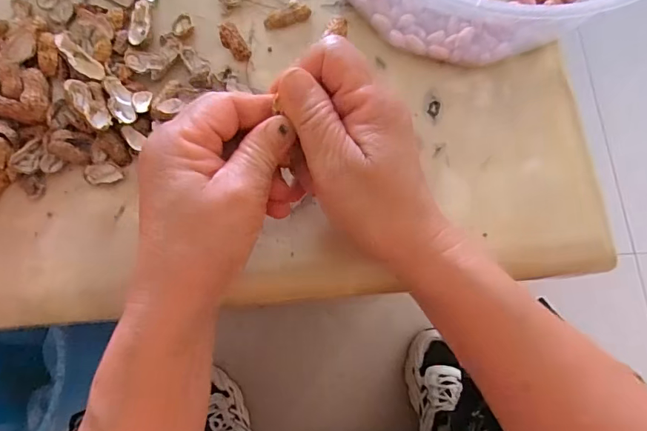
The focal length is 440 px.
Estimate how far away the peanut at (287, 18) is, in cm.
30.6
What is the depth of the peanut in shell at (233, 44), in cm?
29.8
